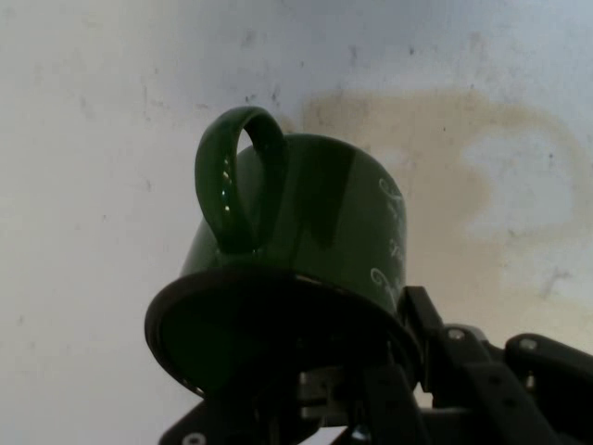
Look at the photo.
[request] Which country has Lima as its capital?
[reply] Peru
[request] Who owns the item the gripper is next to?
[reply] The photo doesn't show who owns it, so I can't tell.
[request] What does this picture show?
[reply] It shows a black gripper at the rim of a dark green mug, seen from above a stained white surface.
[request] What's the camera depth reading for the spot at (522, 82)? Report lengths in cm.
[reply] 28.6
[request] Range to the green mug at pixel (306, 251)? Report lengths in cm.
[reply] 13.8
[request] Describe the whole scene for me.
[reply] A dark green mug with a looped handle and some pale writing on its side is tipped with its open end toward a black mechanical gripper. Behind it is a whitish surface with small dark marks and a large light brown stain.
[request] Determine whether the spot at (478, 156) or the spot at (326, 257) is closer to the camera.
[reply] spot at (326, 257)
